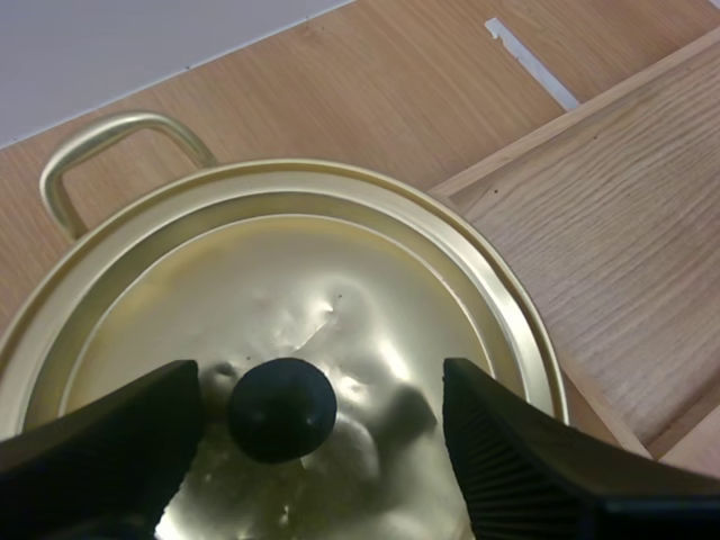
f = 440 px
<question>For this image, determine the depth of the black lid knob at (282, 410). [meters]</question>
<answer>0.119</answer>
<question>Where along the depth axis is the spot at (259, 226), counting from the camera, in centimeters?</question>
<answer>15.0</answer>
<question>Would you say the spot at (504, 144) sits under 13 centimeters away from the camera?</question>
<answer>No.</answer>
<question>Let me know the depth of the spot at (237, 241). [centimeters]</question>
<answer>14.8</answer>
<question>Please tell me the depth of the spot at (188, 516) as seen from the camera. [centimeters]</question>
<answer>11.8</answer>
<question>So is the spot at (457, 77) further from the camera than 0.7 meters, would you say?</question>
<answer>No.</answer>
